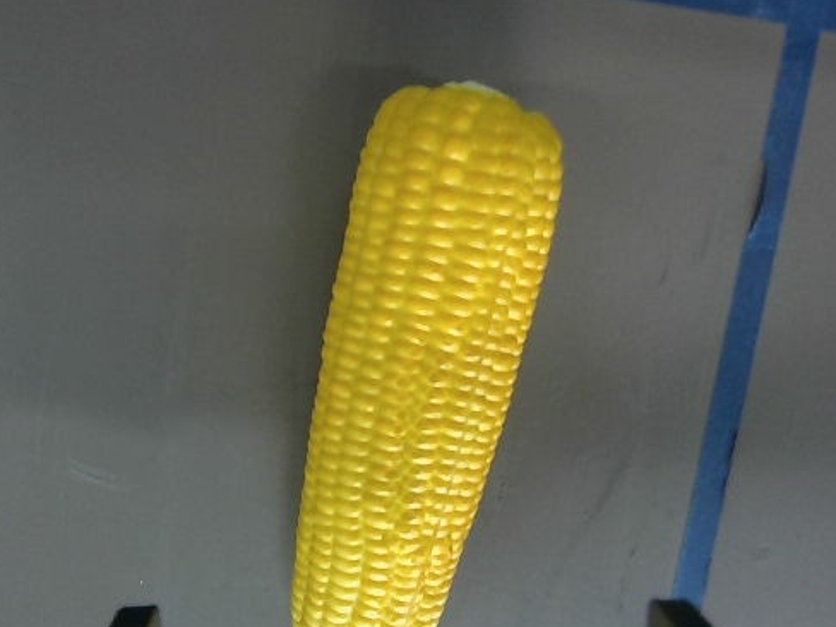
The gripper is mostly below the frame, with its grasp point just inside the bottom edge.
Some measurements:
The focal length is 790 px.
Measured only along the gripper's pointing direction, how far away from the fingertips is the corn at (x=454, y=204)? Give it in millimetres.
29 mm

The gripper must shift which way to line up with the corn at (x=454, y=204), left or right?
right

